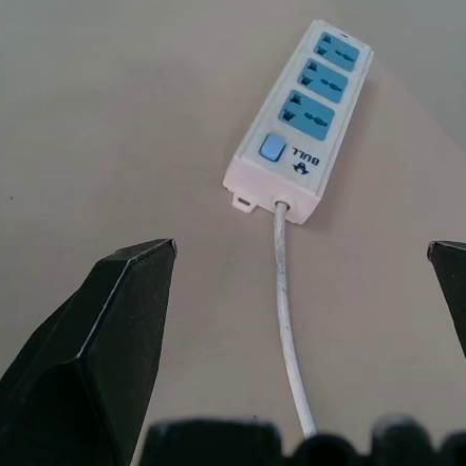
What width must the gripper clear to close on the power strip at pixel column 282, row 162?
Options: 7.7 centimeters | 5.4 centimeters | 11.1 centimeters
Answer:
5.4 centimeters
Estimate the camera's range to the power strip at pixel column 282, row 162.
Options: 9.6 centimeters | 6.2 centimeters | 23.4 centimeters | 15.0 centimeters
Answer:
23.4 centimeters
